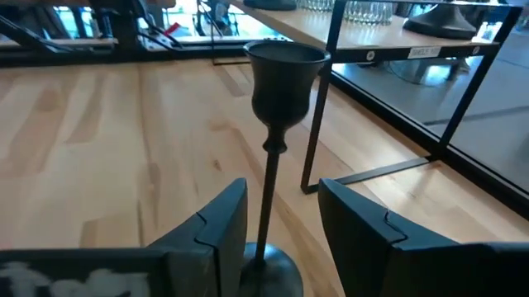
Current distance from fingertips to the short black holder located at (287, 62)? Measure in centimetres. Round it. Close to 5 cm.
